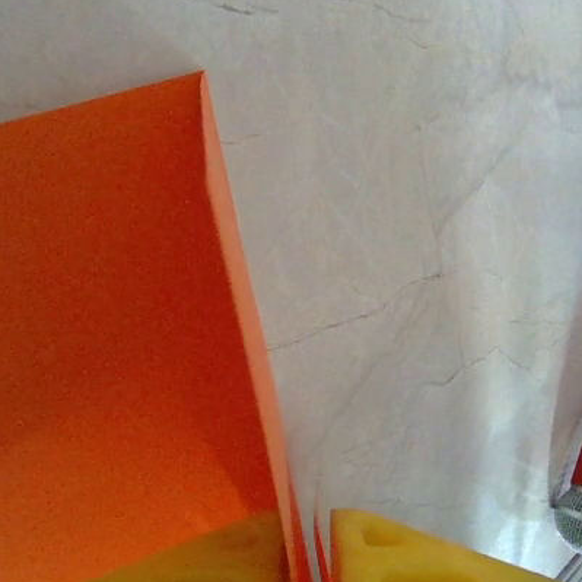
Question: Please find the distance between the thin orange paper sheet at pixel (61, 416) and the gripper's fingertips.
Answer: 5.3 cm.

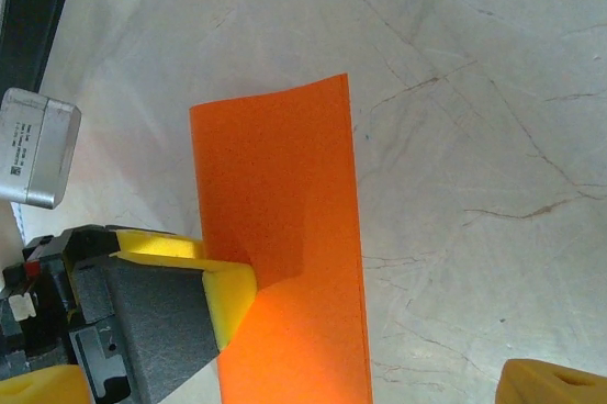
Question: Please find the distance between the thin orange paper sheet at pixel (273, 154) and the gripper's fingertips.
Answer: 12.7 cm.

